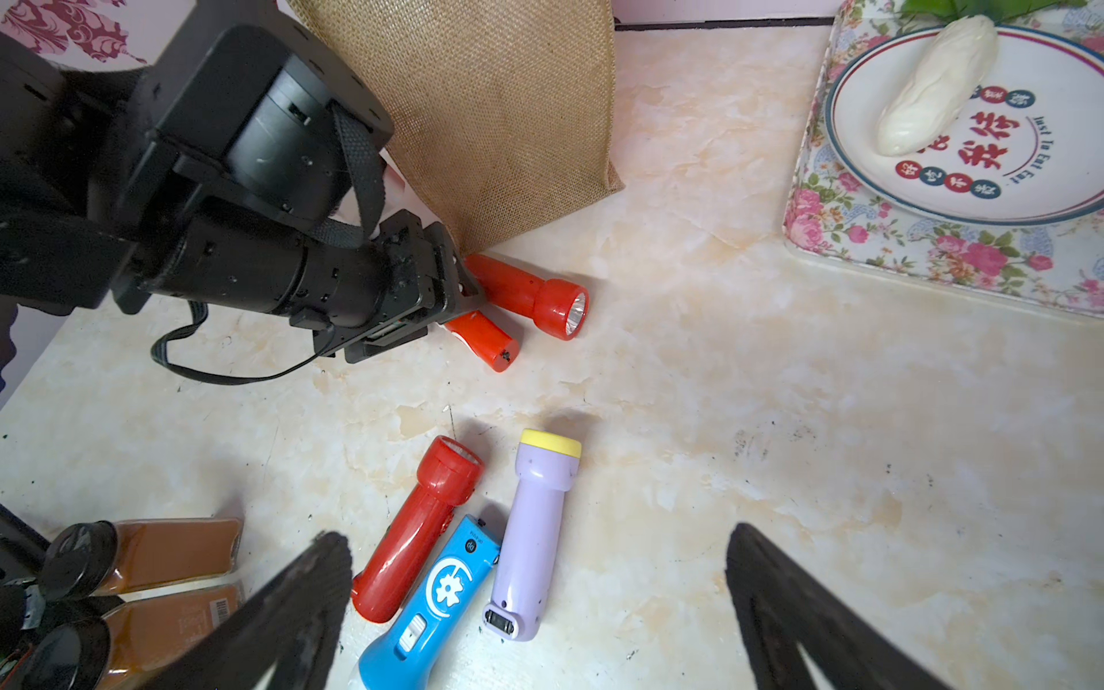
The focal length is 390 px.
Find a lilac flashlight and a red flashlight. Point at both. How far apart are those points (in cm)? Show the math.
Lilac flashlight: at (546, 466), depth ≈ 26.5 cm
Red flashlight: at (450, 470), depth ≈ 28.1 cm
Gap across the image ≈ 7.0 cm
Depth gap = 28.1 − 26.5 = 1.6 cm
Straight-line distance = √(gap across the image² + depth gap²) = √(7.0² + 1.6²) = 7.2 cm
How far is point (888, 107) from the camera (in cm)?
30.9
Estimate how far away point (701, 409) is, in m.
0.298
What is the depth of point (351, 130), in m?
0.159
